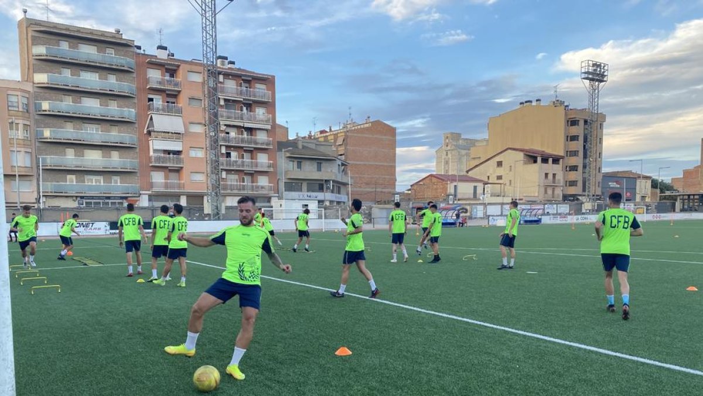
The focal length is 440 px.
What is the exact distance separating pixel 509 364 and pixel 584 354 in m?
1.08

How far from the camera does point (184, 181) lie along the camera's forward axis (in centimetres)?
4766

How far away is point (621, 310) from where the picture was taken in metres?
7.59

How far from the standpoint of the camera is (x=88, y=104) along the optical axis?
4397 cm

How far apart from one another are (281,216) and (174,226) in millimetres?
29144

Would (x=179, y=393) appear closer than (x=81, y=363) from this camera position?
Yes

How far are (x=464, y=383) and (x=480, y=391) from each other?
0.21m

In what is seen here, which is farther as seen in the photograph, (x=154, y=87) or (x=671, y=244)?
(x=154, y=87)

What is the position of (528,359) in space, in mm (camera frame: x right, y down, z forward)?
(2126, 1946, 5254)

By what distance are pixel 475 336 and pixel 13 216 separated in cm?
3462

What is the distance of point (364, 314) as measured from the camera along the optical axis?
7.60 metres

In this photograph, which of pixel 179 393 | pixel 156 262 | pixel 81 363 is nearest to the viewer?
pixel 179 393

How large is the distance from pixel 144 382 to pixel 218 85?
49.5 m

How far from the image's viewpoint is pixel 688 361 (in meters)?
5.15

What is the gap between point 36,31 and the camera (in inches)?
1626

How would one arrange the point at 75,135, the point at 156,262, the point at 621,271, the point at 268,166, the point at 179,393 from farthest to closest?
the point at 268,166, the point at 75,135, the point at 156,262, the point at 621,271, the point at 179,393

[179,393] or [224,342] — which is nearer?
[179,393]

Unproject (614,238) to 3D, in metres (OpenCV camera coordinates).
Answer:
(4.51, 0.69, 7.48)

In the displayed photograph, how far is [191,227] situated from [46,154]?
75.9ft

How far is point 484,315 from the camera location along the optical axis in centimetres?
738

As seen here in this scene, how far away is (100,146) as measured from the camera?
147 ft

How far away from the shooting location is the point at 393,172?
3041 inches

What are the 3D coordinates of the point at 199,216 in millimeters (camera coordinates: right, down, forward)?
(-13202, 1577, 37906)
